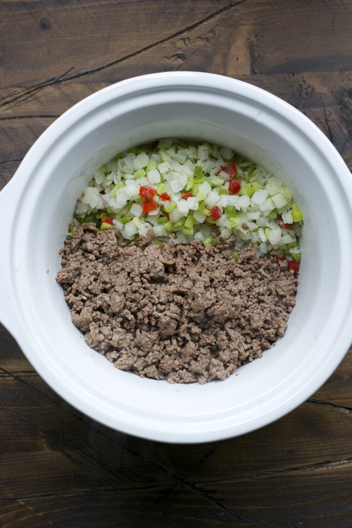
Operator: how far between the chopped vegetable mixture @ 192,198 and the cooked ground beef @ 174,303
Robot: about 8.1 centimetres
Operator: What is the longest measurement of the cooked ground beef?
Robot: about 17.0 centimetres
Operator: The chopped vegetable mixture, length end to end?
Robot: about 16.5 centimetres
